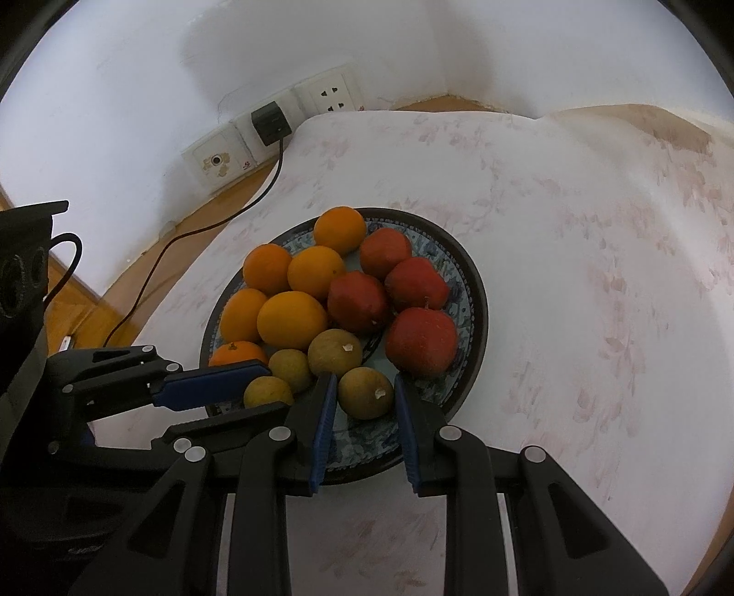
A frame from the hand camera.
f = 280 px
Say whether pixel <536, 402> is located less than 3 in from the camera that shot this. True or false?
false
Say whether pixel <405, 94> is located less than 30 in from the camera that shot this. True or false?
true
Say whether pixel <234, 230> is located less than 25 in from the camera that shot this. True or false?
true
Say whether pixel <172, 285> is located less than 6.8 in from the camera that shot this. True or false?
false
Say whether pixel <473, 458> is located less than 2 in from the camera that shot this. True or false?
false
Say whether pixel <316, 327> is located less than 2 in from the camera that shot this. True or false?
false
